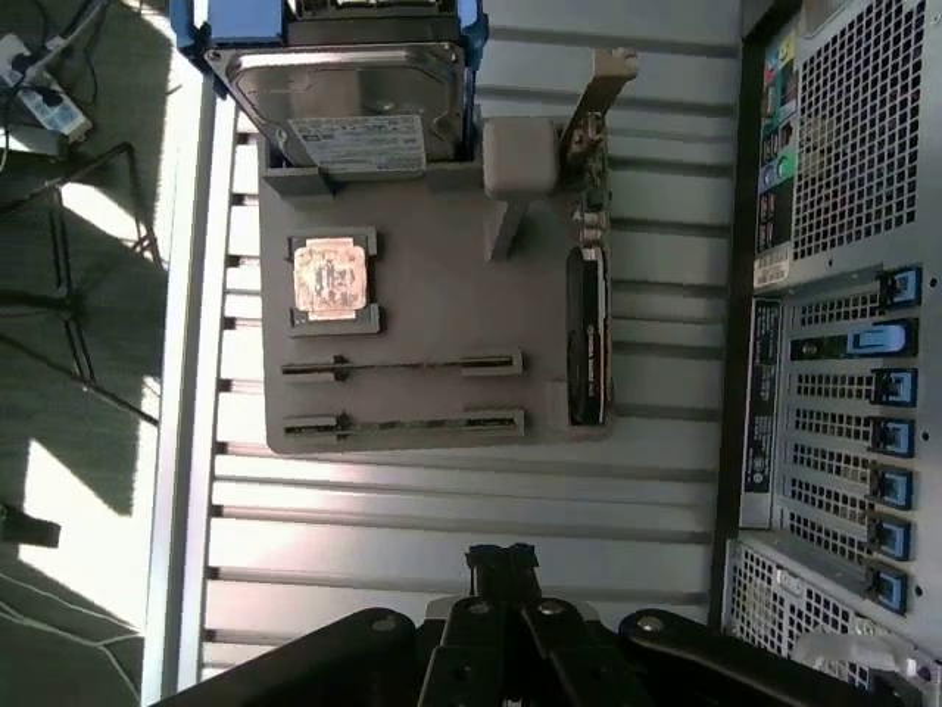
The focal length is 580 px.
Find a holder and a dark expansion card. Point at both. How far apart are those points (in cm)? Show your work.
Holder: at (443, 295), depth ≈ 36.3 cm
Dark expansion card: at (589, 346), depth ≈ 29.2 cm
Gap in the image plane ≈ 8.4 cm
Depth gap = 36.3 − 29.2 = 7.1 cm
Total distance = √(gap in the image plane² + depth gap²) = √(8.4² + 7.1²) = 11.0 cm
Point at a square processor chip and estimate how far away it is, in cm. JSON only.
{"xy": [331, 279], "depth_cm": 35.0}
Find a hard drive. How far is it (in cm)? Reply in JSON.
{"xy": [346, 89], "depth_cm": 24.1}
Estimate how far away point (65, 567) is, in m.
1.195
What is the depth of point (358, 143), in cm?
29.9
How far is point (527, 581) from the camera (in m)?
0.128
